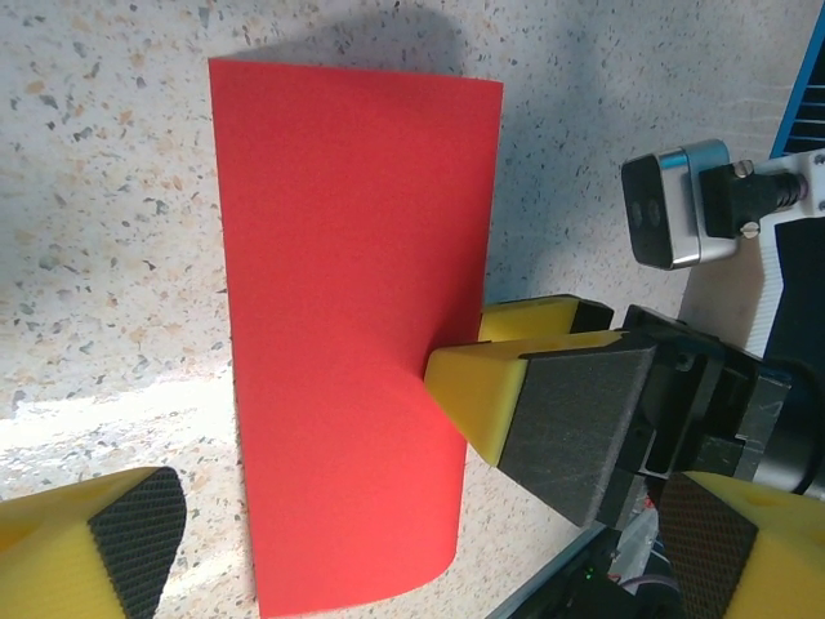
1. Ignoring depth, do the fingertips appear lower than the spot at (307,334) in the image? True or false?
true
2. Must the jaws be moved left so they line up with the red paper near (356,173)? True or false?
true
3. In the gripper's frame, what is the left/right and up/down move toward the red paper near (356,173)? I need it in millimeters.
left: 20 mm and up: 41 mm
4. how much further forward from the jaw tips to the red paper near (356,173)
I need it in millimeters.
85 mm
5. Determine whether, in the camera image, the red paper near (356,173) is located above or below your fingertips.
above
